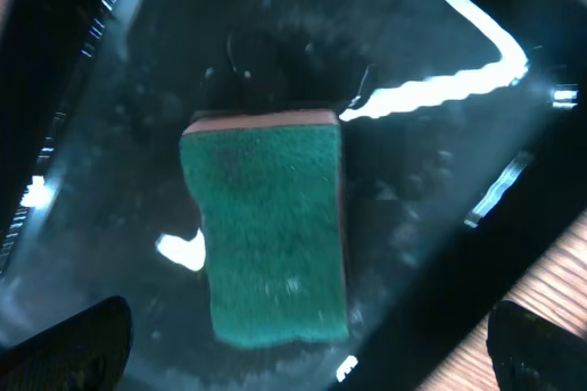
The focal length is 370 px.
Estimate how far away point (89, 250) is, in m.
0.17
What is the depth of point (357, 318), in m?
0.18
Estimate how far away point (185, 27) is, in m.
0.14
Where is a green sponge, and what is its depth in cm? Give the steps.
Location: (259, 161)
Edge pixels: (205, 235), (340, 224)
Size in pixels = √((340 − 205)² + (235 − 224)²) = 135 px
Real size ≈ 5.0 cm
Distance = focal length × real size ÷ size in pixels = 370 × 5.0 ÷ 135 = 13.7 cm
